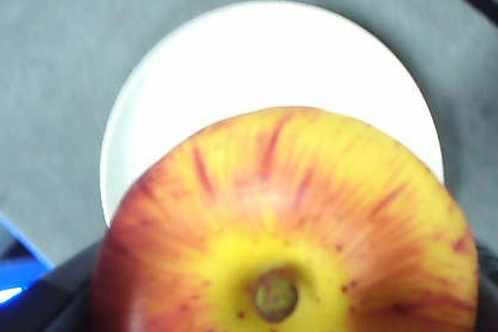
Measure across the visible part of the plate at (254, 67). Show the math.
Physical span ≈ 18.5 cm
Edges: (108, 122), (415, 82)
Span in pixels = √((415 - 108)² + (122 - 82)²) = 310 px
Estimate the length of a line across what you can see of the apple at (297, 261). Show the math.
Physical span ≈ 6.5 cm
Edges: (98, 261), (476, 261)
Span in pixels = 476 - 98 = 378 px
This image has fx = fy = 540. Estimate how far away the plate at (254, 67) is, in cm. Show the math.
Depth = focal length · physical span / span in pixels = 540 · 18.5 / 310 = 32.2 cm
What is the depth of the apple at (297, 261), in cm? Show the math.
Depth = focal length · physical span / span in pixels = 540 · 6.5 / 378 = 9.3 cm
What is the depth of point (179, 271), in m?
0.086
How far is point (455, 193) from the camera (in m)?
0.337
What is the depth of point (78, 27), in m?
0.360
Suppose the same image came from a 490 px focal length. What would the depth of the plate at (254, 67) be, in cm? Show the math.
Depth = focal length · physical span / span in pixels = 490 · 18.5 / 310 = 29.2 cm
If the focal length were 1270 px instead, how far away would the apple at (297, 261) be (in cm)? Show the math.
Depth = focal length · physical span / span in pixels = 1270 · 6.5 / 378 = 21.8 cm
